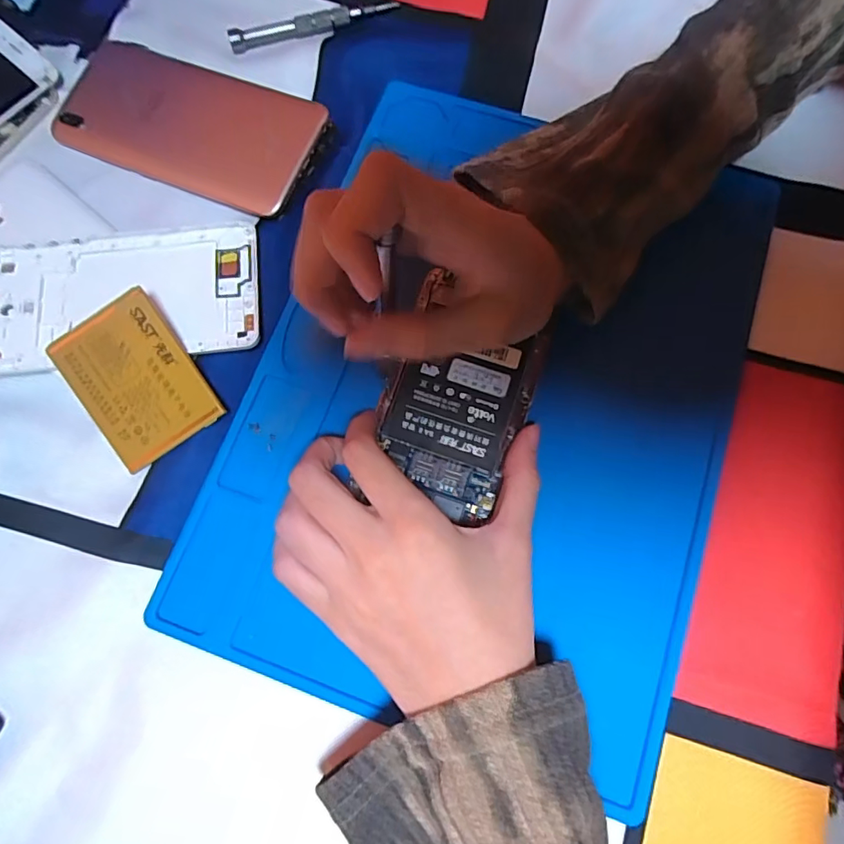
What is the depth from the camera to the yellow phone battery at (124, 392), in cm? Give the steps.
Opposite edges: (92, 315), (180, 444)
True size across the line of sight ≈ 7.5 cm
Size in the image = √((180 - 92)² + (444 - 315)²) = 156 px
Focal length ≈ 510 px
Distance = focal length × true size / size in the image = 510 × 7.5 / 156 = 24.5 cm
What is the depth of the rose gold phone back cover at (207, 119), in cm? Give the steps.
Opposite edges: (76, 84), (304, 167)
True size across the line of sight ≈ 13.8 cm
Size in the image = √((304 - 76)² + (167 - 84)²) = 243 px
Distance = focal length × true size / size in the image = 510 × 13.8 / 243 = 29.0 cm
